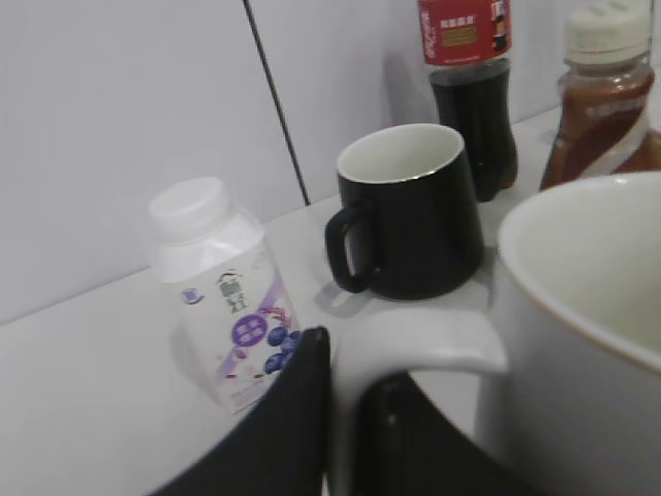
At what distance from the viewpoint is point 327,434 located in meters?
0.09

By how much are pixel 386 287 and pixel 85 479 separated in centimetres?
19.7

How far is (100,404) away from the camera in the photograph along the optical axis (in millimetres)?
313

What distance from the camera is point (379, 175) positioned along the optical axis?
1.132 feet

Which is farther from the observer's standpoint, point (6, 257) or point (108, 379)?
point (6, 257)

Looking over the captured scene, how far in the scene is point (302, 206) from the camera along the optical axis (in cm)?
46.8

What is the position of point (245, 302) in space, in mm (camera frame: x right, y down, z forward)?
(-43, 36, 257)

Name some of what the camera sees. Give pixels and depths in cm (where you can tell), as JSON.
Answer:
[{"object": "white handle", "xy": [414, 345]}, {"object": "small white drink bottle", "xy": [223, 288], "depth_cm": 24.8}]

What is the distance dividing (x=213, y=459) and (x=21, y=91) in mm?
367

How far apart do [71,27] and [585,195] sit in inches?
13.92

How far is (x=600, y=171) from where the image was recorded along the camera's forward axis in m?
0.23

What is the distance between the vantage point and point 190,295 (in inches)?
9.54

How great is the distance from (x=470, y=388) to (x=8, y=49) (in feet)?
1.17

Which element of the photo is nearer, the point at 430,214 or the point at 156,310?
the point at 430,214

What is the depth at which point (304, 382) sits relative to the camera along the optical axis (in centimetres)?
9.1

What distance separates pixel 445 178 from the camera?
0.29 metres

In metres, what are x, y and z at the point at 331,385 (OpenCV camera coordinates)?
(0.000, 0.028, 0.091)

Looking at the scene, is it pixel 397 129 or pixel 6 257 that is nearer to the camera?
pixel 397 129
